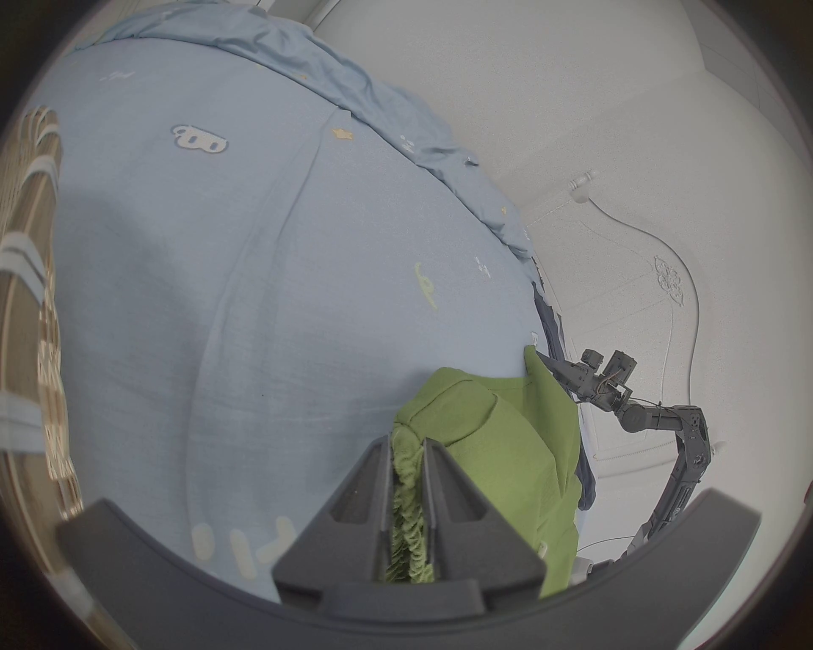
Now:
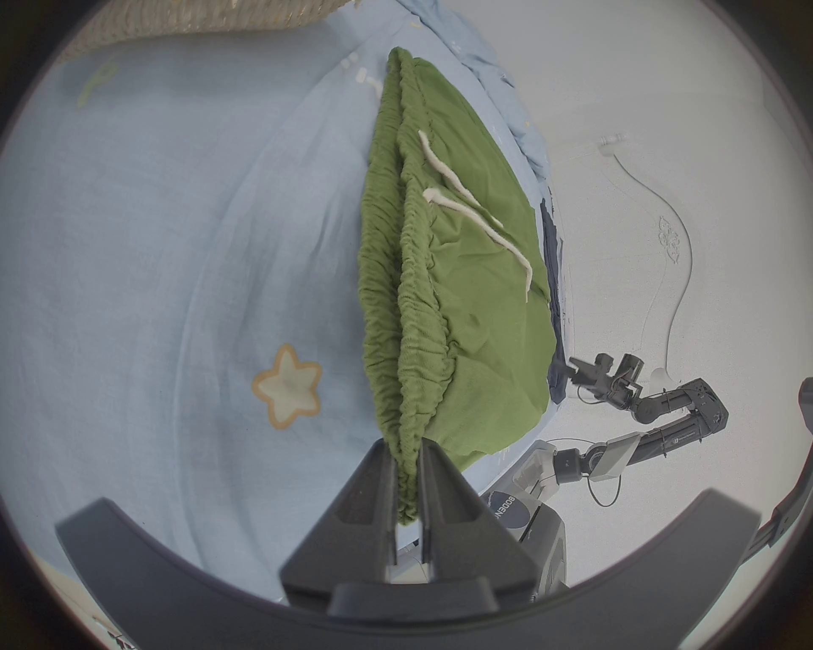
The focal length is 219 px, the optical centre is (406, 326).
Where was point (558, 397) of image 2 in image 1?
[588, 505]
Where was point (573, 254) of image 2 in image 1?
[574, 326]
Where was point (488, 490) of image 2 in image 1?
out of view
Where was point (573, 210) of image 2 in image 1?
[563, 274]
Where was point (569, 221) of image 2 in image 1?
[561, 288]
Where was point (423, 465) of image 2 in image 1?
on the gripper
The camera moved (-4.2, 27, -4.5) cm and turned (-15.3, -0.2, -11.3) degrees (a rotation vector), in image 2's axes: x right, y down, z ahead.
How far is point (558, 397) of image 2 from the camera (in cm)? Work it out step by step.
Same point in image 1: (588, 505)
Lens distortion: too large to triangulate
Estimated depth ~ 58.0 cm
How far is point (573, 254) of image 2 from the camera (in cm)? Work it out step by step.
Same point in image 1: (574, 326)
Lens distortion: too large to triangulate
Estimated depth ~ 86.3 cm
